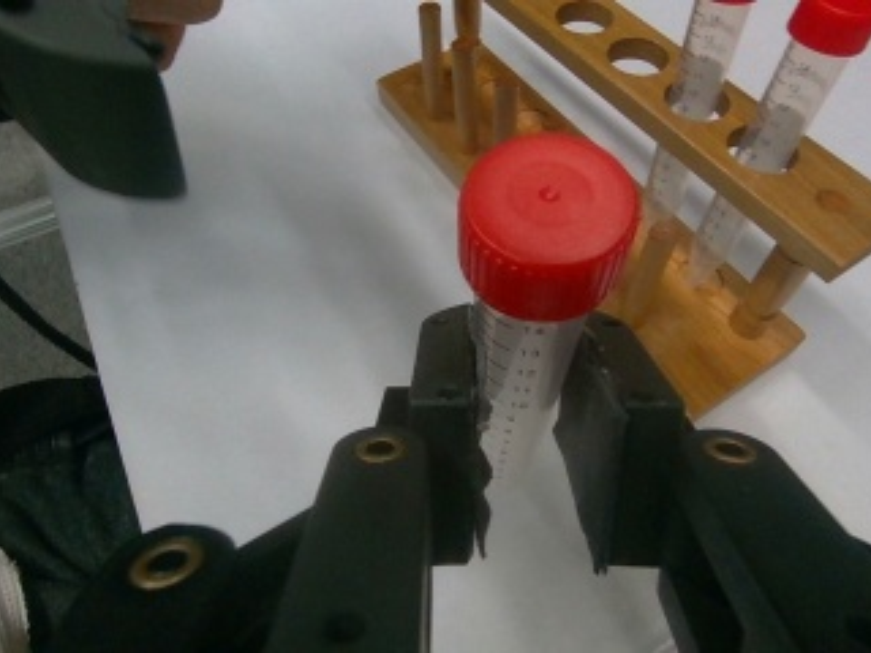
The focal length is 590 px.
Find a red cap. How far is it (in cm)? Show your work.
Location: (548, 197)
Edge pixels: (548, 134), (548, 319)
Span in the image = 319 - 134 = 185 px
Physical span ≈ 1.9 cm
Depth = focal length · physical span / span in the image = 590 · 1.9 / 185 = 6.1 cm
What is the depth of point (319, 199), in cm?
29.9
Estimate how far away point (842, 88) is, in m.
0.335
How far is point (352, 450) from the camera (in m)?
0.066
